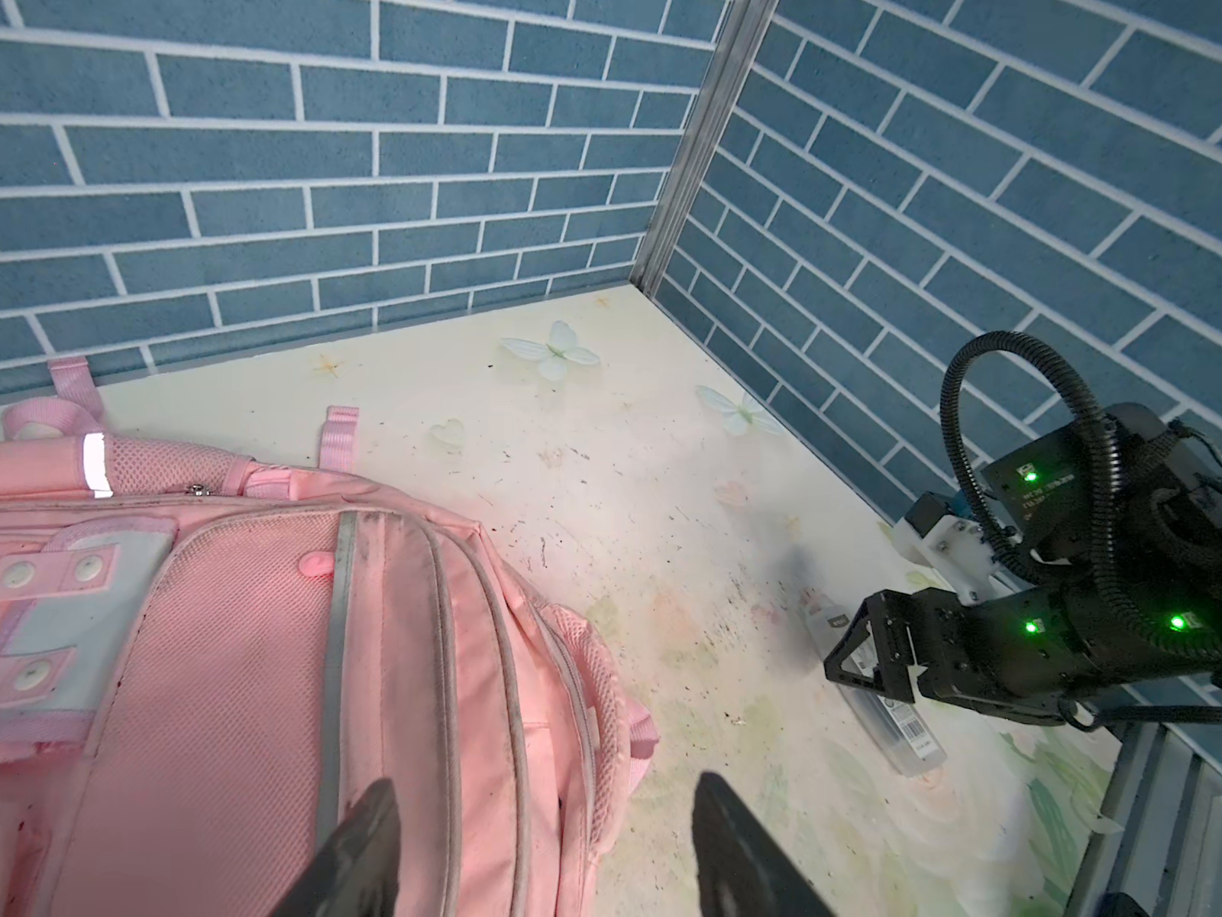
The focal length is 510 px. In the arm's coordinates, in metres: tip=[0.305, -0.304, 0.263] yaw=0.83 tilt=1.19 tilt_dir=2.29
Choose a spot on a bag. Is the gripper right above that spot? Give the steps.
Bag: pixel (151, 641)
Going straight down, the gripper lands at: (441, 891)
Gap right in the picture ≈ -0.149 m
Gap up in the picture ≈ 0.096 m
Picture right, in the arm's axes = (cos(yaw), sin(yaw)) = (cos(0.83), sin(0.83)) = (0.675, 0.738)
Picture up, in the arm's axes = (-sin(yaw), cos(yaw)) = (-0.738, 0.675)
Move = gap right × picture right + gap up × picture up = -0.149 × (0.675, 0.738) + 0.096 × (-0.738, 0.675) = (-0.171, -0.045) m
Goal = tip + move = (0.305, -0.304) + (-0.171, -0.045) = (0.134, -0.349) m
Distance to move = √((-0.171)² + (-0.045)²) = 0.177 m
Lined up (within 0.02 m)? 0.177 ≥ 0.02, so no
